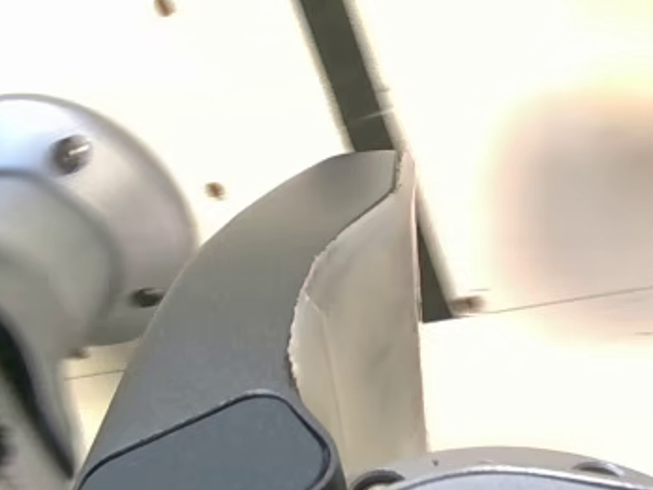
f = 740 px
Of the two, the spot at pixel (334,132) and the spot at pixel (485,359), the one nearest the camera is the spot at pixel (334,132).
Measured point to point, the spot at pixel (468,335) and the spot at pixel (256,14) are 13.4 cm apart.
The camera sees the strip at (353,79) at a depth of 22.1 cm.
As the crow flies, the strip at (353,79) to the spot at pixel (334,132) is 1.8 cm.
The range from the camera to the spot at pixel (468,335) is 26.6 cm.
